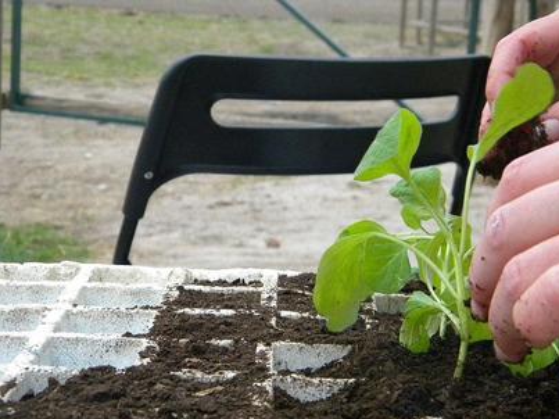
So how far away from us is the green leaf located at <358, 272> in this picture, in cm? around 55.1 centimeters
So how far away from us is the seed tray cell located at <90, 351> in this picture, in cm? around 56.6 centimeters
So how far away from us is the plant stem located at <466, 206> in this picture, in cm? around 54.9 centimeters
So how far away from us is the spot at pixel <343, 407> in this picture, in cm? around 53.3 centimeters
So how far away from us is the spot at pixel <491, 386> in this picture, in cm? around 55.8 centimeters
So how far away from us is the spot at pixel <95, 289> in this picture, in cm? around 62.3 centimeters
